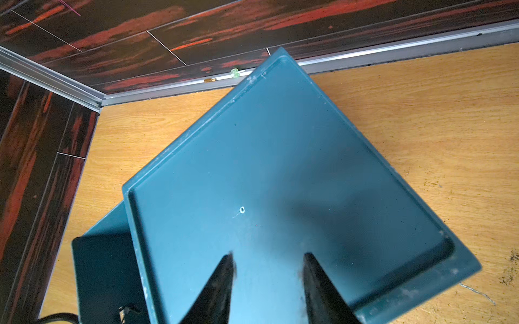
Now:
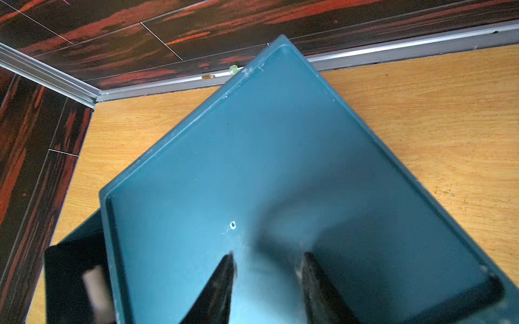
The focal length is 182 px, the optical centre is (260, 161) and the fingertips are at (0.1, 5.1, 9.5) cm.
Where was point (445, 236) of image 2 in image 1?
[411, 210]
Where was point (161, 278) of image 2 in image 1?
[181, 257]
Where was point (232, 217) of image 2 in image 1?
[240, 203]
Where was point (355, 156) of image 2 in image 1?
[341, 150]
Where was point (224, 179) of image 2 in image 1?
[233, 172]
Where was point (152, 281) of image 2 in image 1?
[173, 260]
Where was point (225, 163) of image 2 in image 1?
[233, 159]
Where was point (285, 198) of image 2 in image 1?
[285, 185]
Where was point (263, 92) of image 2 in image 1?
[265, 98]
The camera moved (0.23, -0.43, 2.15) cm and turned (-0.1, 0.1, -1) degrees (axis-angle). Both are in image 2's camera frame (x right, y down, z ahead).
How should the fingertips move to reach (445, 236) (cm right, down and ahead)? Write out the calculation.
Same point in image 1: (411, 210)
Lens distortion: small
Corrected for the turn = (411, 210) rotated by (0.1, -0.1, 1) degrees = (410, 212)
Disparity in x = 410 - 445 = -35 px
Pixels from centre = 410 - 260 = 150 px
Depth = (focal length * move right - pixels from centre * move ahead) / disparity = (182 * 0.23 - 150 * 2.15) / (-35) = (41.86 - 322.5) / (-35) = -280.64 / (-35) = 8.0 cm
Right of the camera: about 8.2 cm
Down from the camera: about 3.1 cm
Offset = (right, down, depth) - fingertips = (8.2, 3.1, 8.0) - (0.1, 5.1, 9.5) = (8.1, -2.0, -1.5) cm
Between the fingers? no
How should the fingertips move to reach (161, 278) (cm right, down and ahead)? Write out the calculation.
Same point in image 1: (181, 257)
Lens distortion: small
Corrected for the turn = (181, 257) rotated by (0.1, -0.1, 1) degrees = (179, 255)
Disparity in y = 255 - 278 = -23 px
Pixels from centre = 255 - 161 = 94 px
Depth = (focal length * move down - pixels from centre * move ahead) / disparity = (182 * (-0.43) - 94 * 2.15) / (-23) = (-78.26 - 202.1) / (-23) = -280.36 / (-23) = 12.2 cm
Right of the camera: about -6.6 cm
Down from the camera: about 7.3 cm
Offset = (right, down, depth) - fingertips = (-6.6, 7.3, 12.2) - (0.1, 5.1, 9.5) = (-6.7, 2.2, 2.7) cm
Between the fingers? no
